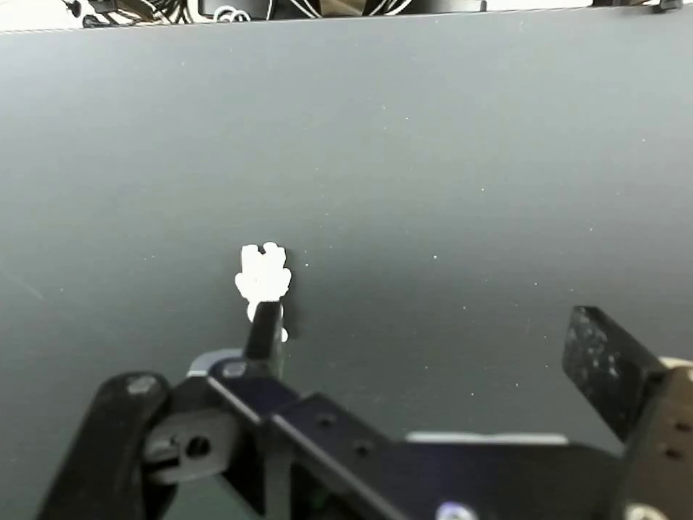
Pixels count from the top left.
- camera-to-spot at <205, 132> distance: 46.4 centimeters
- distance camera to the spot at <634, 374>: 12.9 centimeters
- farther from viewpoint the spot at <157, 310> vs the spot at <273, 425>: The spot at <157, 310>
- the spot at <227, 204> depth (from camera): 48.2 centimeters
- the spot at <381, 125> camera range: 46.9 centimeters
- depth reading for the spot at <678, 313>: 52.9 centimeters
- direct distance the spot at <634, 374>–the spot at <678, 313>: 47.4 centimeters
